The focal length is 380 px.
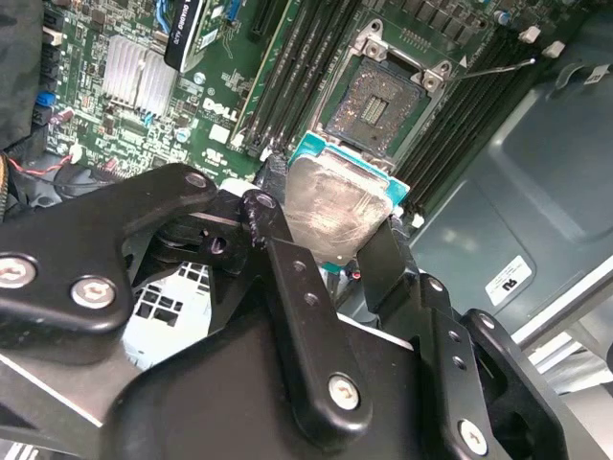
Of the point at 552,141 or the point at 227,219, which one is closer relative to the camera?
the point at 227,219

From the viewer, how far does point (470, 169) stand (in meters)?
0.298

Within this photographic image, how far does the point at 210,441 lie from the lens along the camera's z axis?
52mm

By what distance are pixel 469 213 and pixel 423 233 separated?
0.053 m

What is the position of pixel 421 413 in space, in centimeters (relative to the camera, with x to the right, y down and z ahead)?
(2.3, 3.7, 7.5)

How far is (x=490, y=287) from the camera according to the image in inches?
9.22

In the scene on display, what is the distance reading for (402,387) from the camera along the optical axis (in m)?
0.079

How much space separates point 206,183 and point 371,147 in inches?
8.16

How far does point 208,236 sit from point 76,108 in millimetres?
244

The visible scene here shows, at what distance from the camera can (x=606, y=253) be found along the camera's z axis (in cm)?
17.2

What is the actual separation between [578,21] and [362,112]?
146 mm

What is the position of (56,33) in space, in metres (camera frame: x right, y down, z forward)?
(-0.163, -0.128, 0.246)

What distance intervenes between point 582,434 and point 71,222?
0.118 m

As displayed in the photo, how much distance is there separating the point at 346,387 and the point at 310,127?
0.241m

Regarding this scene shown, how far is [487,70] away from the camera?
0.839 feet

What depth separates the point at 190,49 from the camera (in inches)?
7.50

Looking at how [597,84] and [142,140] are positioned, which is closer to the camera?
[597,84]

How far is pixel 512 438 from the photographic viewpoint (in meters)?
0.092

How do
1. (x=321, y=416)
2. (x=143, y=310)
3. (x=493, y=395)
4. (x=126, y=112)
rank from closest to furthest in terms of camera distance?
(x=321, y=416)
(x=493, y=395)
(x=126, y=112)
(x=143, y=310)

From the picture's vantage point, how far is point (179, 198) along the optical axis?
0.304 ft

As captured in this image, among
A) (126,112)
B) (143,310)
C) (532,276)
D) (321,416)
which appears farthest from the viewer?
(143,310)

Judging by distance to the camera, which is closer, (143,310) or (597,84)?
(597,84)

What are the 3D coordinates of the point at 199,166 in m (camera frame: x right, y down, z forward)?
(-0.084, -0.050, 0.306)
